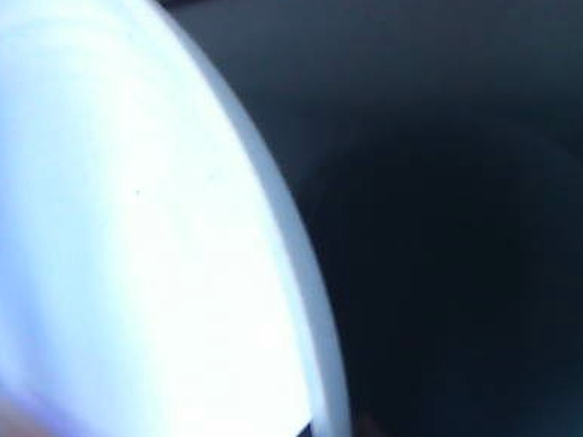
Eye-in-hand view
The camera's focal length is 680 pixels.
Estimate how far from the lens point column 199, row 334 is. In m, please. 0.154 meters.
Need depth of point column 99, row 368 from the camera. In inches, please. 7.1 inches.
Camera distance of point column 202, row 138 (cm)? 14.0 centimeters.
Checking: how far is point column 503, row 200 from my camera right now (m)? 0.175 meters.
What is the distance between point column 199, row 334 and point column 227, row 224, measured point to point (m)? 0.029 meters.
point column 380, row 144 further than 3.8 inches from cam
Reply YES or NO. YES.
